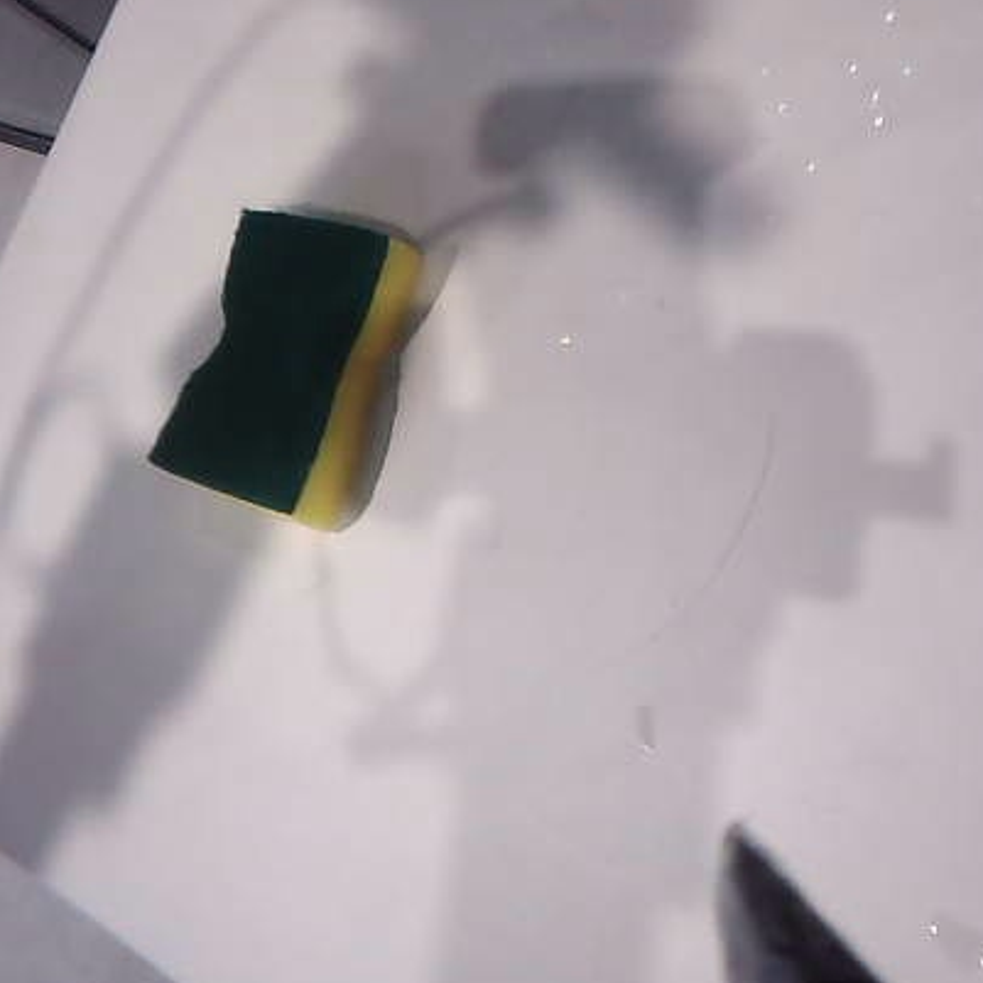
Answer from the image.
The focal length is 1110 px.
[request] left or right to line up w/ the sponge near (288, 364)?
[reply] left
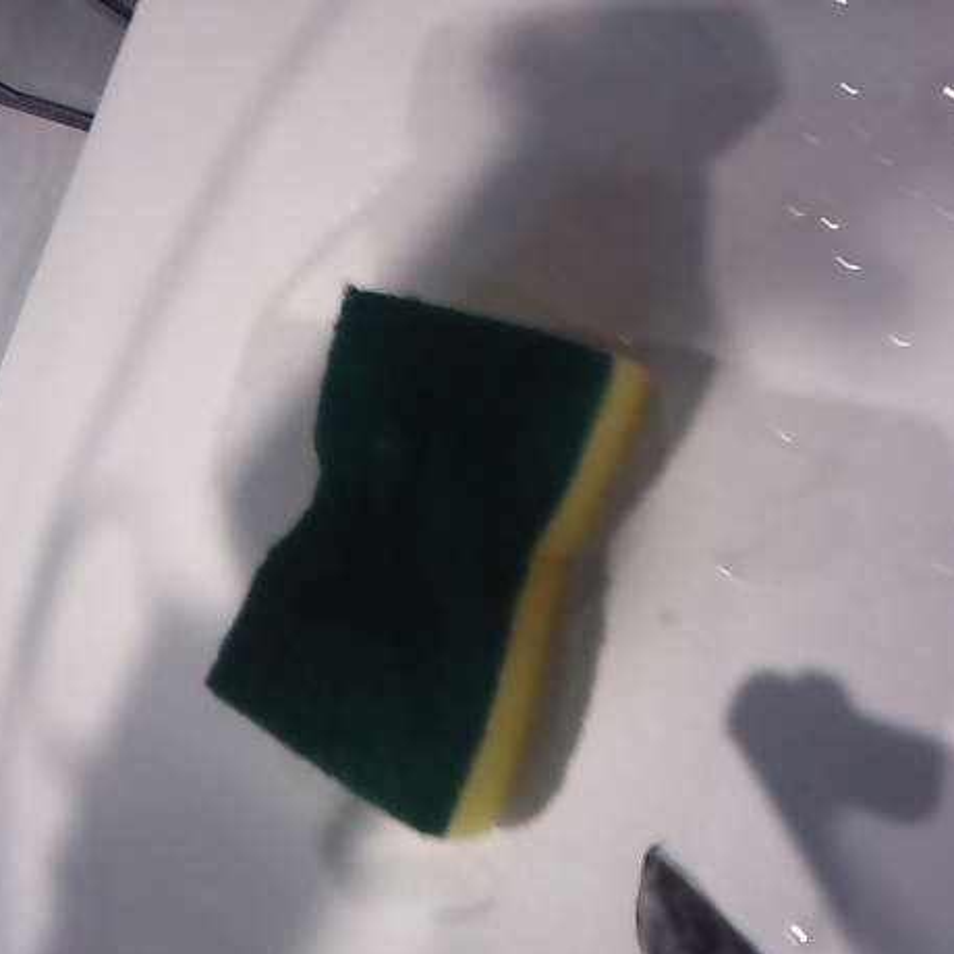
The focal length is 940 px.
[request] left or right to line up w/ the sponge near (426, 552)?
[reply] right
